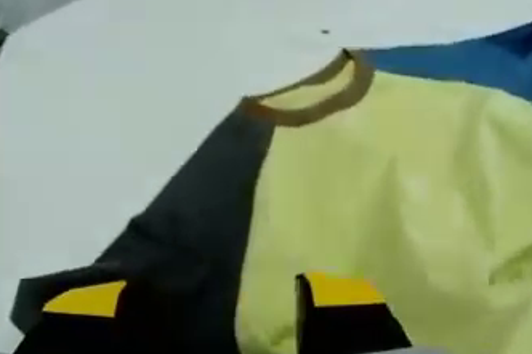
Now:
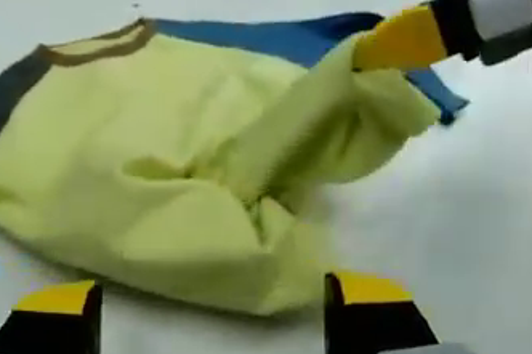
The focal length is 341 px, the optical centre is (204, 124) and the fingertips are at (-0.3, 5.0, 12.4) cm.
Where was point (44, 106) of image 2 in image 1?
[291, 186]
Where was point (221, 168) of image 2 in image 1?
out of view
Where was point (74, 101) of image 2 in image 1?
[325, 175]
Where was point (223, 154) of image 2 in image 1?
out of view
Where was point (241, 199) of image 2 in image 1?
out of view
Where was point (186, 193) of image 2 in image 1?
[525, 303]
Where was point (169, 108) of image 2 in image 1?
[439, 176]
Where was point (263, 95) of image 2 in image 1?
[518, 146]
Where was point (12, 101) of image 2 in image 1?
[246, 182]
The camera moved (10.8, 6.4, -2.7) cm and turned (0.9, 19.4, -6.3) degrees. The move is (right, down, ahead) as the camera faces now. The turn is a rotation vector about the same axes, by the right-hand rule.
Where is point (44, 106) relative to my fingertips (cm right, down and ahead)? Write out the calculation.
Match in image 1: (291, 186)
Lens distortion: too large to triangulate
Depth ≈ 25.8 cm
Right of the camera ≈ -13.1 cm
Down from the camera ≈ -1.5 cm
Offset = (right, down, depth) - fingertips = (-13.1, -1.5, 25.8) - (-0.3, 5.0, 12.4) = (-12.8, -6.5, 13.4) cm
Between the fingers? no
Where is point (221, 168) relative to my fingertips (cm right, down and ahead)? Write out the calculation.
Match in image 1: out of view, so can't triangulate
Depth ≈ 18.1 cm
Right of the camera = (x - centre x) * depth / focal length = (221 - 204) * 18.1 / 341 = 0.9 cm
Down from the camera = (y - centre y) * depth / focal length = (168 - 124) * 18.1 / 341 = 2.3 cm
Offset = (right, down, depth) - fingertips = (0.9, 2.3, 18.1) - (-0.3, 5.0, 12.4) = (1.2, -2.7, 5.7) cm
Between the fingers? no
